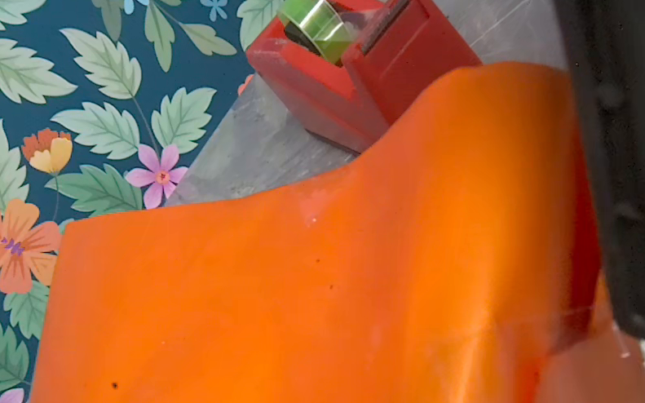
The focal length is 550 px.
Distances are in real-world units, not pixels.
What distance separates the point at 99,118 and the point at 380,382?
485mm

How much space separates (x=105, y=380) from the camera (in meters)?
0.166

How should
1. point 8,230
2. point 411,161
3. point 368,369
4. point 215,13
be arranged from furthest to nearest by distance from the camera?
point 215,13 > point 8,230 > point 411,161 > point 368,369

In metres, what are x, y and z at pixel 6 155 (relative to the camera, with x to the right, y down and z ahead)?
(-0.251, -0.031, 0.488)

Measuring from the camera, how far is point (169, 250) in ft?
0.605

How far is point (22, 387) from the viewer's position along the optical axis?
0.485 m

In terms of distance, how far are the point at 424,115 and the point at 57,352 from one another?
149 millimetres

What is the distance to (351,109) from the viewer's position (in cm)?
27.6

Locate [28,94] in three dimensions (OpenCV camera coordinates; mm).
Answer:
(-236, -79, 498)

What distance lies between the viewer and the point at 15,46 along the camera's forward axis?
1.624 ft

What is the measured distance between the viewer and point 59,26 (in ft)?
1.679

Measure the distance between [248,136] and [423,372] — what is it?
39.6 centimetres

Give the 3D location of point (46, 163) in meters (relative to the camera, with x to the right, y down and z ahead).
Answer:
(-0.227, -0.026, 0.502)

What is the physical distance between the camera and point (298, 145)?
1.270 feet

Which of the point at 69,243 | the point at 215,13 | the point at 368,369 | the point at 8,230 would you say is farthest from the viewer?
the point at 215,13

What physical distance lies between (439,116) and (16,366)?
0.483m

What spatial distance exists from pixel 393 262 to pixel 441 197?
0.015m

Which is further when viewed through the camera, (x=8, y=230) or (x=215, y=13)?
(x=215, y=13)

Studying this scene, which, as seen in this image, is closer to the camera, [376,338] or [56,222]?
[376,338]

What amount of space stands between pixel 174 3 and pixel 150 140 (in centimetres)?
12.4

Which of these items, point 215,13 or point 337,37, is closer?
point 337,37

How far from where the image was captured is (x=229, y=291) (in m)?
0.153

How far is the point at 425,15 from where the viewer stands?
24.3 cm
